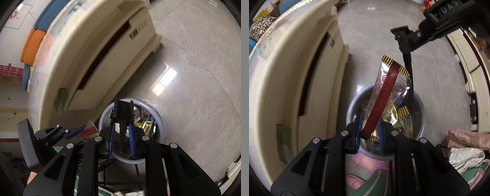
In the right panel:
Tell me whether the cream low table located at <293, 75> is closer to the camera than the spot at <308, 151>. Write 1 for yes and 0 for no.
0
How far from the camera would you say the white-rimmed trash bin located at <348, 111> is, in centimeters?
25.9 centimeters
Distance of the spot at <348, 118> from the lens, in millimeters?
255 millimeters
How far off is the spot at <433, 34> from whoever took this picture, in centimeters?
7.3 centimeters
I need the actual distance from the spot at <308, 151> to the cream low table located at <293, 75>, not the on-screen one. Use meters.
0.203 meters
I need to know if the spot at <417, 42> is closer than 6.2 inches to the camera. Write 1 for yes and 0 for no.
1
